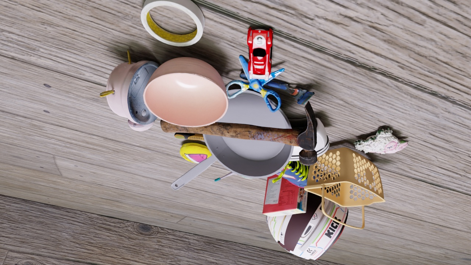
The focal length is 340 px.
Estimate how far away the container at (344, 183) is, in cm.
83.1
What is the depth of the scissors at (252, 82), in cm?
60.5
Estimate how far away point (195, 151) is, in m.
0.949
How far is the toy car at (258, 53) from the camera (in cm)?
53.7
